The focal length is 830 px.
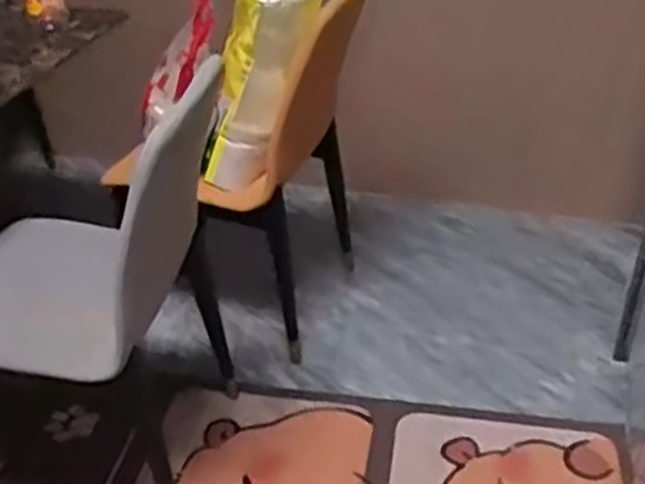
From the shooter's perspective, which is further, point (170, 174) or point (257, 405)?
point (257, 405)

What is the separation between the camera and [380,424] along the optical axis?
1.858m

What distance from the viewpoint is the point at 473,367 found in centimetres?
202.3

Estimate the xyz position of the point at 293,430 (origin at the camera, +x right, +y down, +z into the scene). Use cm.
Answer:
(-6.5, 42.9, 188.1)

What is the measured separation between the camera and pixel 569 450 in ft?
5.774

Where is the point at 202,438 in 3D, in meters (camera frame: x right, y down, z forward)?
(-0.276, 0.449, 1.894)

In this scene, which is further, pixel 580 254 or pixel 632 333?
pixel 580 254

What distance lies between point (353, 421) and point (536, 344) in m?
0.508

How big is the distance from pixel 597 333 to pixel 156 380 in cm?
108.5

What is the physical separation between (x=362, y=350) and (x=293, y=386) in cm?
21.1

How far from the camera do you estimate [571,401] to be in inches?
75.56

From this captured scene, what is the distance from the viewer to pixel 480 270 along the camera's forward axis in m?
2.262

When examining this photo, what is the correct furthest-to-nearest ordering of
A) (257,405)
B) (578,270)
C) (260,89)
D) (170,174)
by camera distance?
(578,270)
(257,405)
(260,89)
(170,174)

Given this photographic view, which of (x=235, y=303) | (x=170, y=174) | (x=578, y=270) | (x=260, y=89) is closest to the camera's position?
(x=170, y=174)

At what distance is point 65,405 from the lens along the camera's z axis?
196.5cm

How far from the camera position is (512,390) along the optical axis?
6.422ft

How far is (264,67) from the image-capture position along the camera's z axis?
5.563 ft

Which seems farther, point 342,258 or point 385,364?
point 342,258

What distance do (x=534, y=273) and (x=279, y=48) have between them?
3.140 ft

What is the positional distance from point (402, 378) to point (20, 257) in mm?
923

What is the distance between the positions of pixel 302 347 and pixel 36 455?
682mm

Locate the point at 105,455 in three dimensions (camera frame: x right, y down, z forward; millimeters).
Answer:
(-523, 514, 1990)

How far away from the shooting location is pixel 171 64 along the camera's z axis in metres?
1.749
